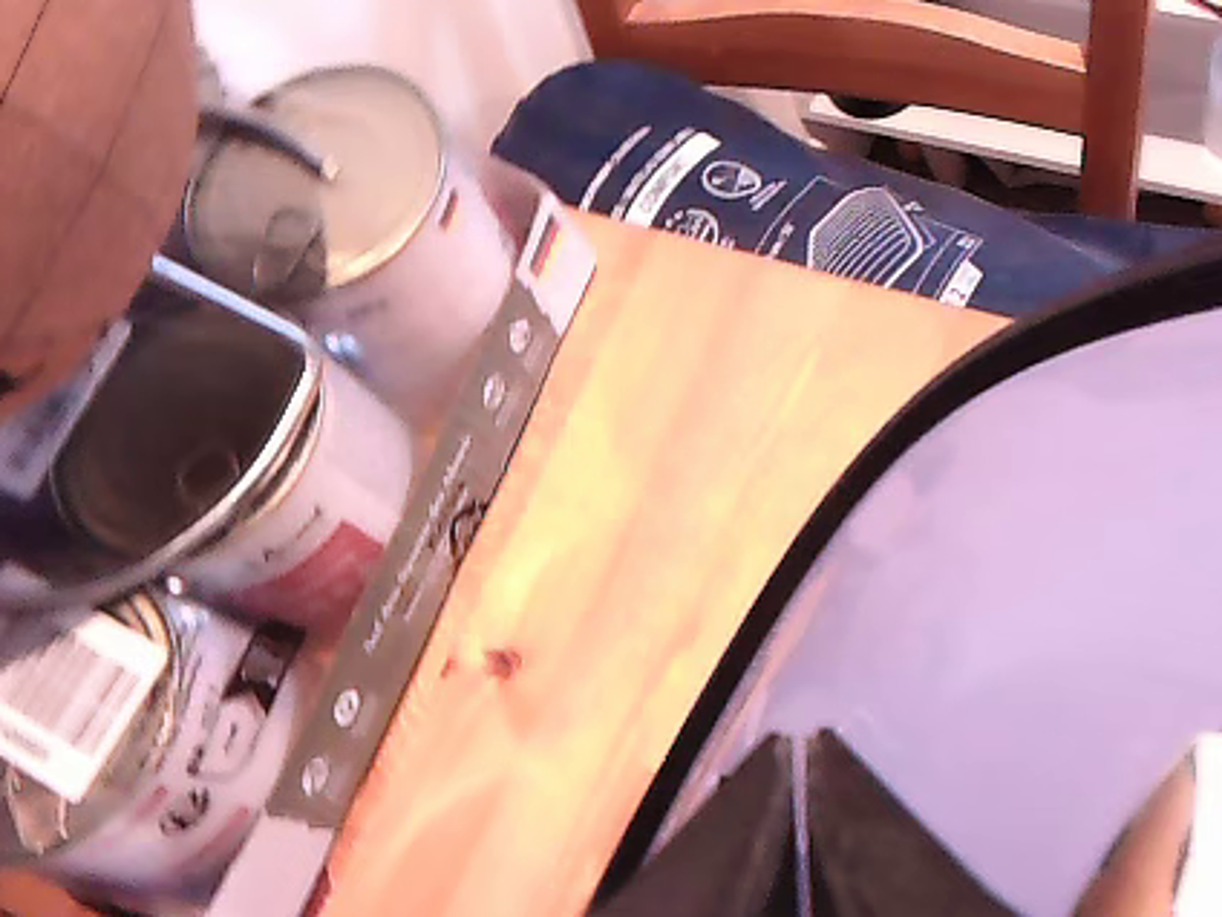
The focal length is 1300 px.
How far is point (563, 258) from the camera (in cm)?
53.7
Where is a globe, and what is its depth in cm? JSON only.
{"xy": [7, 61], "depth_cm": 26.0}
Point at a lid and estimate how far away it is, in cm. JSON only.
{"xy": [283, 229], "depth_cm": 45.5}
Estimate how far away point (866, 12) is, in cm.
71.6
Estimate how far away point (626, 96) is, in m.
0.716
